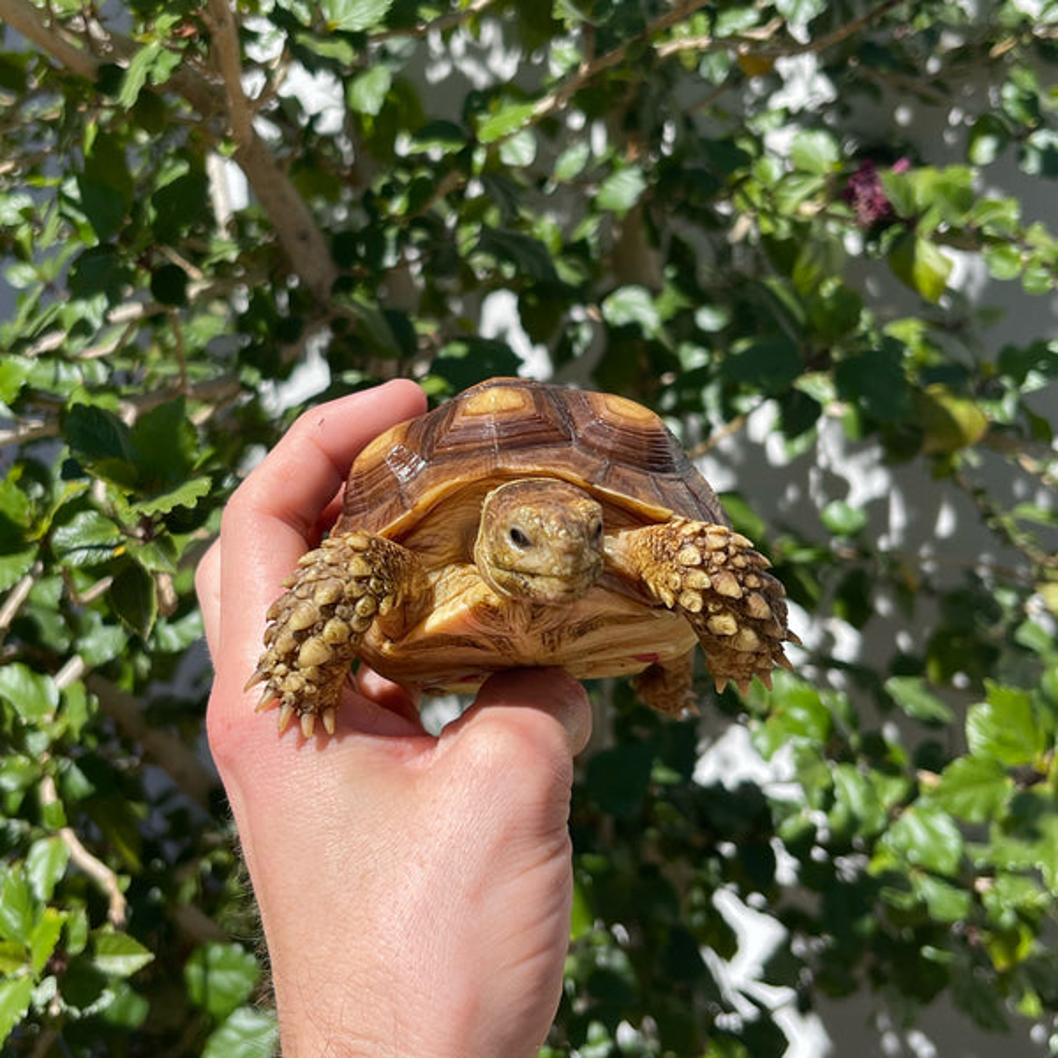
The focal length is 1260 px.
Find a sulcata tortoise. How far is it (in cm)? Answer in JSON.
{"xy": [526, 559], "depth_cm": 24.6}
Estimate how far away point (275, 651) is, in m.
0.251
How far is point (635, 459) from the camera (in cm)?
27.3
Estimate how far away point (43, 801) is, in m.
0.325
